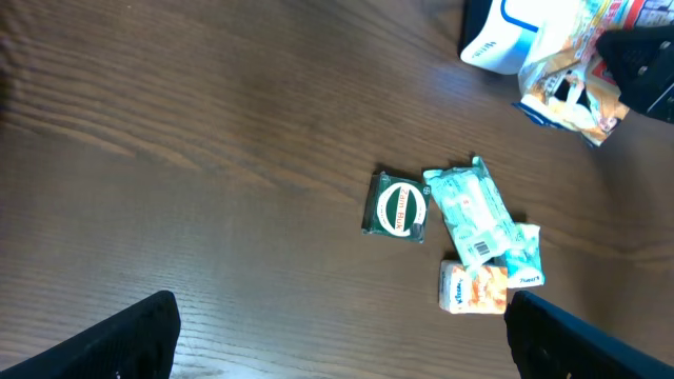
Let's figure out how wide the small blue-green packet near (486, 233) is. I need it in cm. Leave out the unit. 6.6
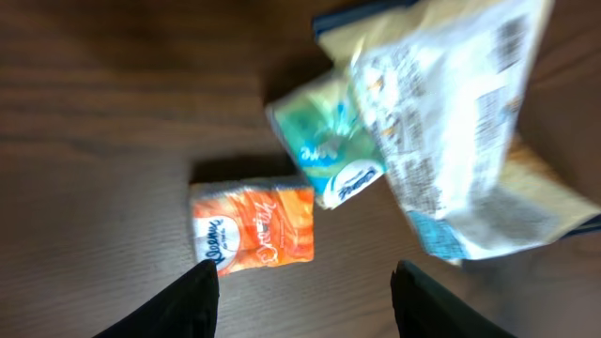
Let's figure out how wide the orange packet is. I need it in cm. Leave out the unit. 6.9
